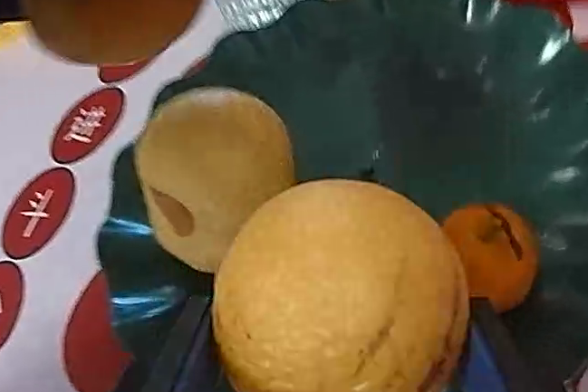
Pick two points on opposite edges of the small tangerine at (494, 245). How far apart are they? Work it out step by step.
True span ~ 3.7 cm
Edge pixels: (476, 204), (520, 304)
Span in pixels = sqrt((520 - 476)**2 + (304 - 204)**2) = 109 px
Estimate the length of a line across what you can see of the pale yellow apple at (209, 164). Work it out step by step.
True span ~ 6.2 cm
Edge pixels: (152, 226), (266, 103)
Span in pixels = sqrt((266 - 152)**2 + (226 - 103)**2) = 168 px
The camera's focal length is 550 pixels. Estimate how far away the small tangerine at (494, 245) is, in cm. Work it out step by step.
Distance = focal length * true span / span in pixels = 550 * 3.7 / 109 = 18.7 cm
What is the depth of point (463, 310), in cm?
11.3
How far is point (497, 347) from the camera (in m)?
0.098
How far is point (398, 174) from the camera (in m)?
0.238
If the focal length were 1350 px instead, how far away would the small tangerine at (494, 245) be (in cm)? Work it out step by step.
Distance = focal length * true span / span in pixels = 1350 * 3.7 / 109 = 45.8 cm
